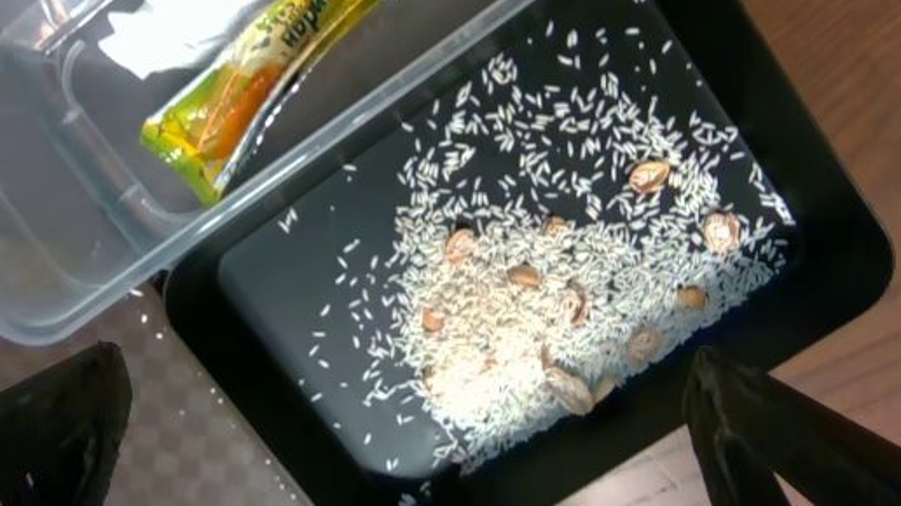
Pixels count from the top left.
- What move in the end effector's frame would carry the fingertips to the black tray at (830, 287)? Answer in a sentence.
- In the end effector's own frame, reaching the black tray at (830, 287) takes a move of 0.198 m right, 0.078 m down and 0.147 m forward.
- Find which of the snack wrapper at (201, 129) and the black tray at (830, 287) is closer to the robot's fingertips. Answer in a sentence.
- Checking the snack wrapper against the black tray, the one nearer my gripper is the snack wrapper.
